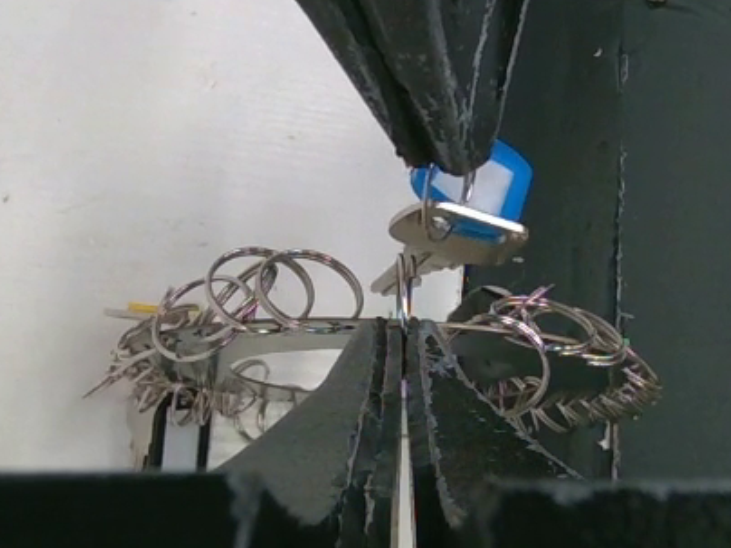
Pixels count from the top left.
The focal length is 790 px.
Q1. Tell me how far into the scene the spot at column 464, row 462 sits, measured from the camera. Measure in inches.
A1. 3.2 inches

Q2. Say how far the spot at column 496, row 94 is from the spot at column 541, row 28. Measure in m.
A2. 0.223 metres

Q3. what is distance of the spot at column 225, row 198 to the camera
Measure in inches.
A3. 11.8 inches

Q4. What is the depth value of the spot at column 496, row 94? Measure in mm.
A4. 121 millimetres

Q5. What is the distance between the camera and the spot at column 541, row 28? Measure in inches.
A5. 12.8 inches

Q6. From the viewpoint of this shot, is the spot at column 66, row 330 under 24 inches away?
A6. Yep

